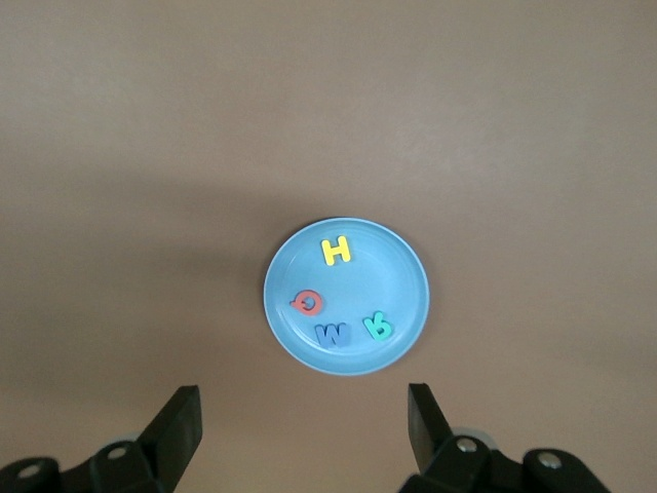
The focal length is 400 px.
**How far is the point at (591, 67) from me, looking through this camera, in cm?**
Looks like 42.6 centimeters.

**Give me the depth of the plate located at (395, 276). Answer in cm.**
48.1 centimeters from the camera.

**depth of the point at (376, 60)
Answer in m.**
Around 0.438 meters.

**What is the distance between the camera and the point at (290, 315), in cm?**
Approximately 49.6 centimeters.

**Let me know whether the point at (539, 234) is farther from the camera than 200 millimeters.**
Yes.

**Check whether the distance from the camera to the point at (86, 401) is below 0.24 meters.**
No.

